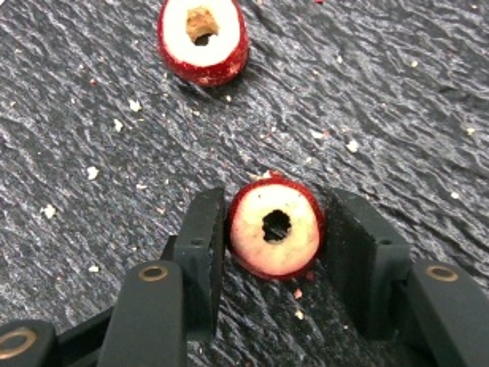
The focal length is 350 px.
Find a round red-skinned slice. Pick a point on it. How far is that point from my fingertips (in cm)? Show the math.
Where the fingertips would meet: at (272, 210), depth ≈ 11.2 cm
Round red-skinned slice: at (202, 37), depth ≈ 11.5 cm
Ahead = object depth - fingertip depth = 11.5 - 11.2 = 0.3 cm
Right of the fingertips ≈ -2.3 cm
Down from the fingertips ≈ -5.7 cm
Straight-line distance = sqrt(ahead^2 + right^2 + down^2) = sqrt(0.3^2 + (-2.3)^2 + (-5.7)^2) = 6.2 cm
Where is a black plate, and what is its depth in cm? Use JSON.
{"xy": [434, 75], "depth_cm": 10.7}
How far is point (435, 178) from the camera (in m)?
0.11
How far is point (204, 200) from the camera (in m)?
0.09
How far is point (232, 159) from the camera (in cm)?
12.2
